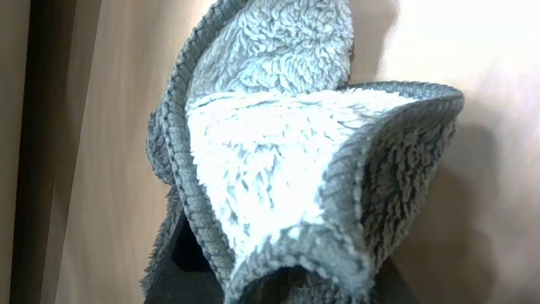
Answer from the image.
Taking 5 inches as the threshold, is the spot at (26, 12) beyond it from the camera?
yes
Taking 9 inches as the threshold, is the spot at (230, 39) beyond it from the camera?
no
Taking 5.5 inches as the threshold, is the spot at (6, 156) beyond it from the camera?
yes
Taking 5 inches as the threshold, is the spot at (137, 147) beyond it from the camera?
yes
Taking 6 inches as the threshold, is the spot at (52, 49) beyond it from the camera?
yes
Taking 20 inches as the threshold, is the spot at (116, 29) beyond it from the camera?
no
